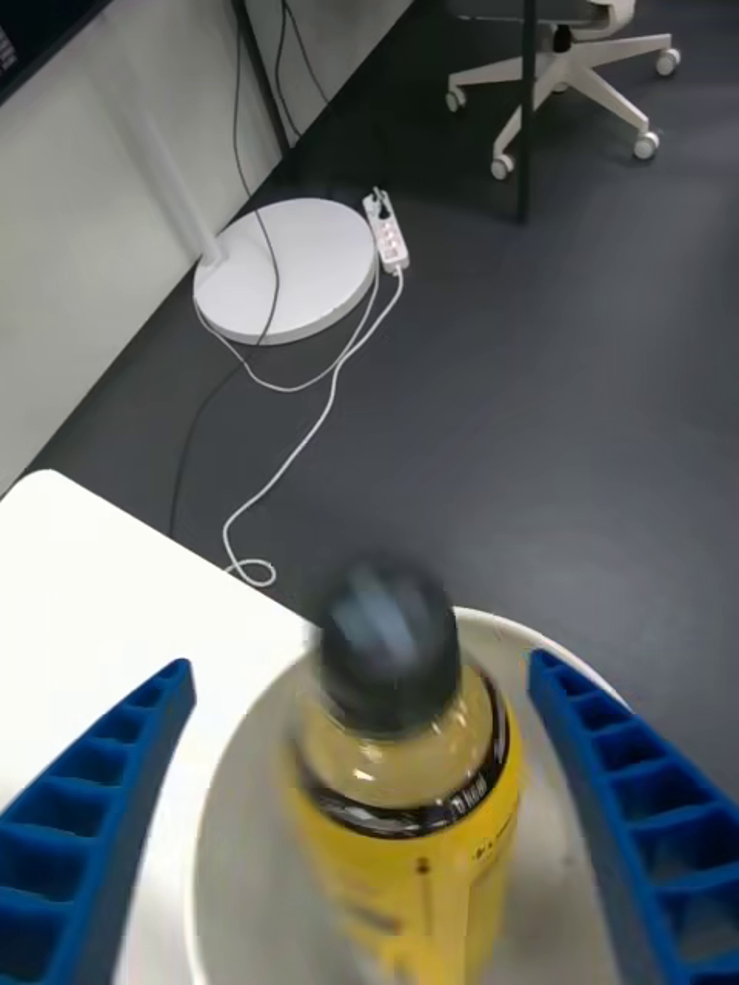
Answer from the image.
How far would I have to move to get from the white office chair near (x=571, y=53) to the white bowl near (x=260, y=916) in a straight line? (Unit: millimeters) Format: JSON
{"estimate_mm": 2222}

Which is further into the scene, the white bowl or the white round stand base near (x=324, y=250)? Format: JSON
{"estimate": "white round stand base"}

